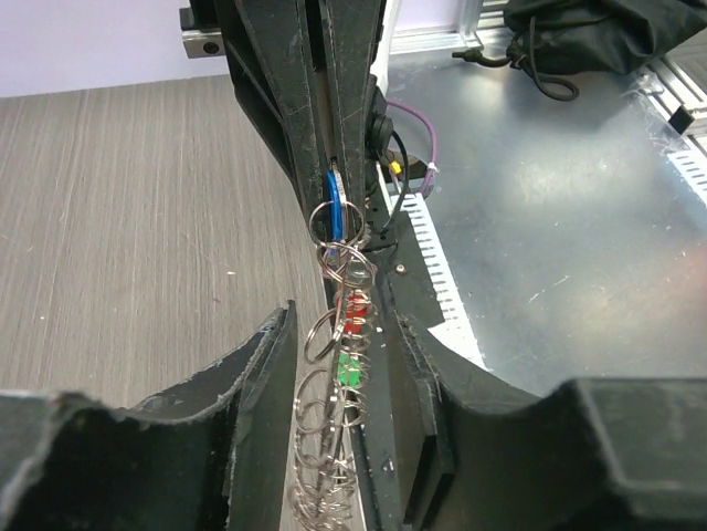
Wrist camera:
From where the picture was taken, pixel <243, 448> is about 0.069 meters away.
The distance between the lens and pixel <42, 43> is 0.587 meters.
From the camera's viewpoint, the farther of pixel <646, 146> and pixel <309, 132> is pixel <646, 146>.
